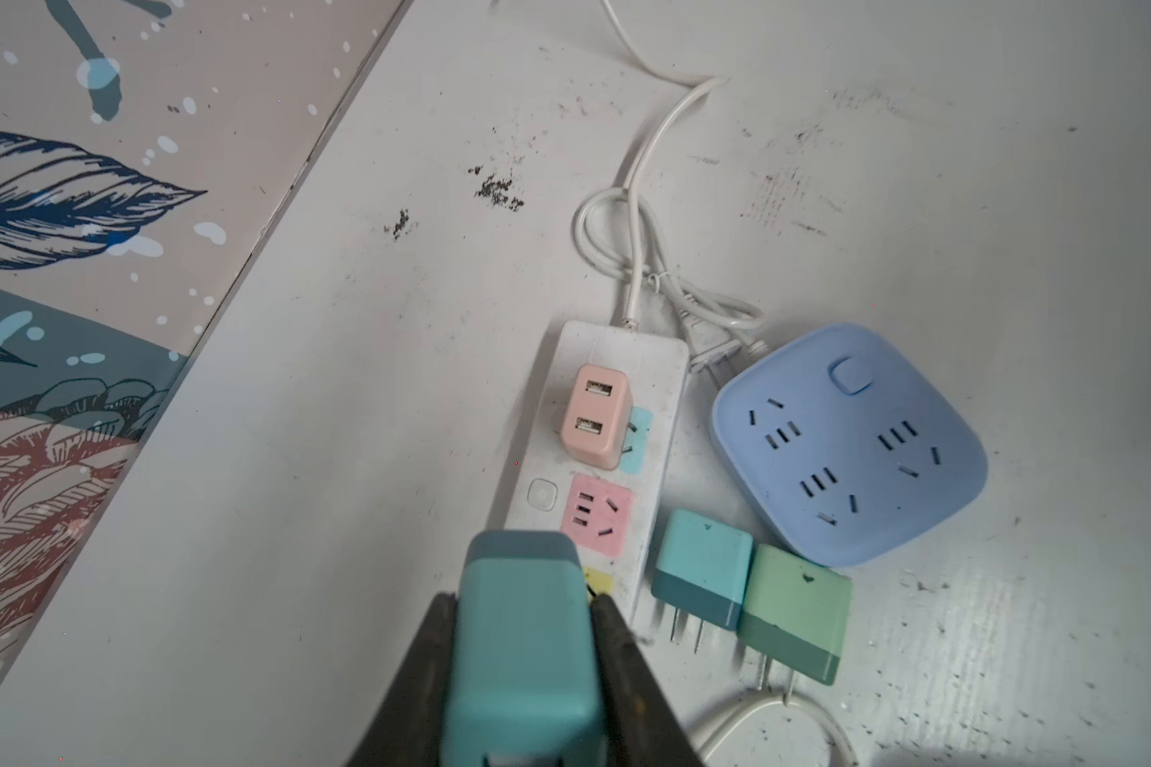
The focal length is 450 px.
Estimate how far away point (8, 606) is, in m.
0.395
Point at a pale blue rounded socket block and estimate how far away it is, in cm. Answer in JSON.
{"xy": [526, 704], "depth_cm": 6.7}
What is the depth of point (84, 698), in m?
0.341
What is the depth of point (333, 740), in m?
0.277
